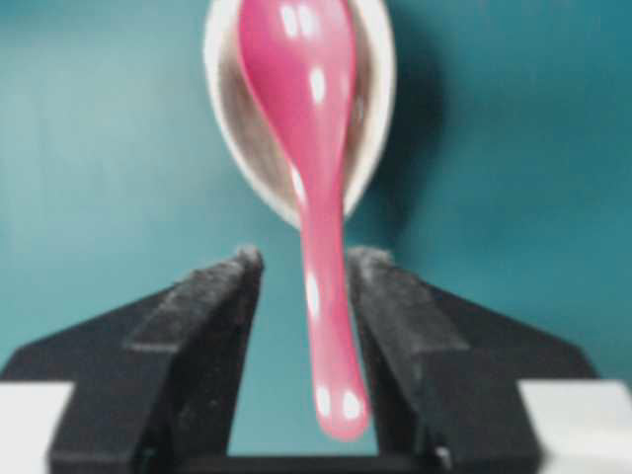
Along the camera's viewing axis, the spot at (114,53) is 10.5 inches out.
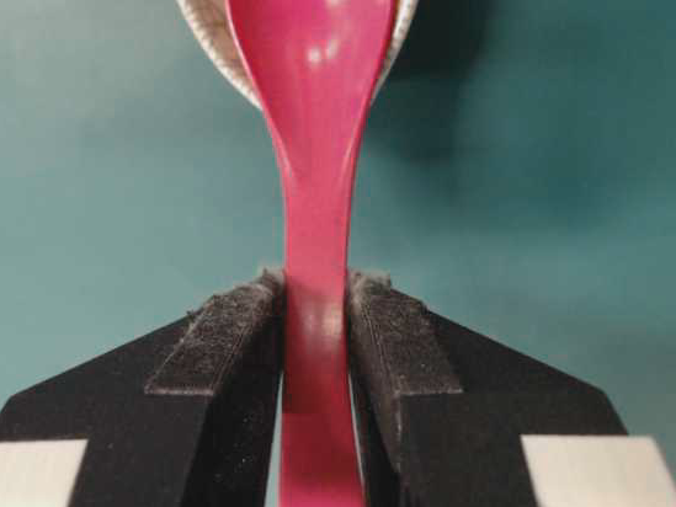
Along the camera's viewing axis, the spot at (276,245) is 9.3 inches out.
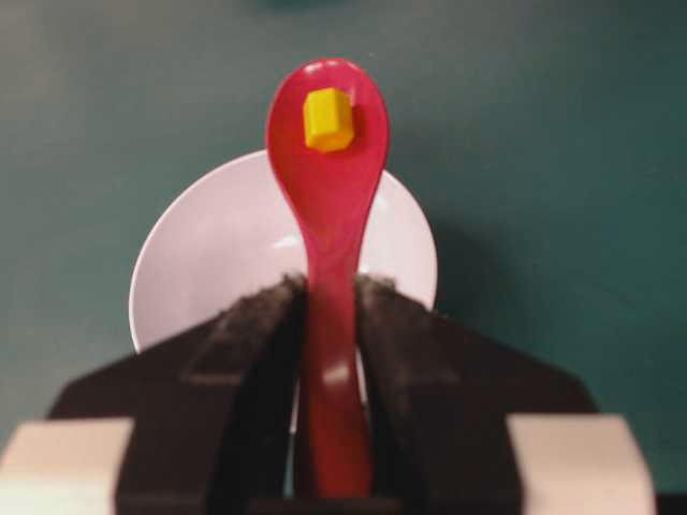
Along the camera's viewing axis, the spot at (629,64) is 17.0 inches out.
